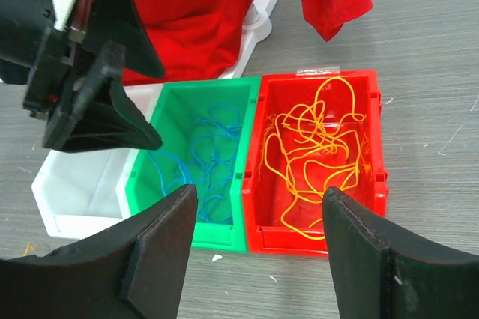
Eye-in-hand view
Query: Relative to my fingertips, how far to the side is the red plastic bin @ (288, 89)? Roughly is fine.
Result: 0.03 m to the right.
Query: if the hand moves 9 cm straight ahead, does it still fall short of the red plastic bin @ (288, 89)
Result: Yes.
